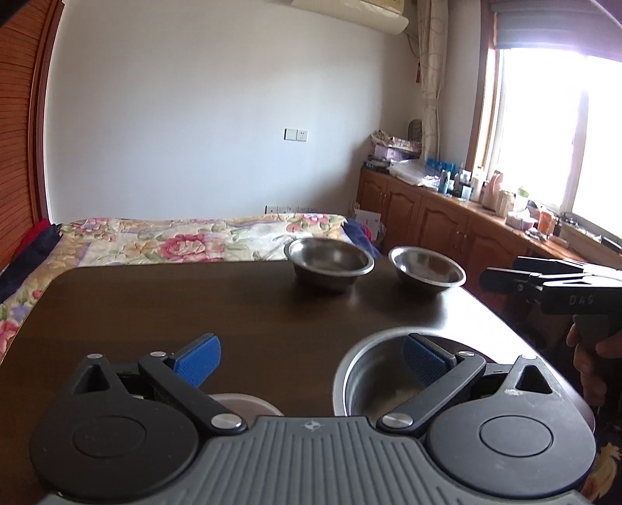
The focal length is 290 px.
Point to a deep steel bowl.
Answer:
[329,268]

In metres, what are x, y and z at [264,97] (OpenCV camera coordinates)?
(-0.362, -1.225, 1.763)

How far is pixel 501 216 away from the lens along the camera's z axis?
133.7 centimetres

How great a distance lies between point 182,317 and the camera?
31.1 cm

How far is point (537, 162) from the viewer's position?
1.325 metres

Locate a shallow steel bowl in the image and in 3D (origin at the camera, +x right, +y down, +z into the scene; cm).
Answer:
[427,270], at (19.6, -0.1, 48.8)

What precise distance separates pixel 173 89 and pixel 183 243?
1.262 meters

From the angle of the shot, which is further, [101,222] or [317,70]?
[317,70]

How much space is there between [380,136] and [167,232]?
5.702 ft

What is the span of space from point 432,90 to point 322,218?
4.519ft

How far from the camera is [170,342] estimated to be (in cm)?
27.1

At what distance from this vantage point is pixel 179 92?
152.8 cm

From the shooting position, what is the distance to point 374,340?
0.230m

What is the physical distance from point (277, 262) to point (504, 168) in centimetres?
187.6

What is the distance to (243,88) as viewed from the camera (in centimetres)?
168.2

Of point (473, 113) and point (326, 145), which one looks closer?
point (473, 113)

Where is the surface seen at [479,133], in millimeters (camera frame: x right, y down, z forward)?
(1096, -927, 1558)

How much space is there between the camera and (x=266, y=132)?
189.7 cm

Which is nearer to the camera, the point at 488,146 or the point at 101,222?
the point at 101,222
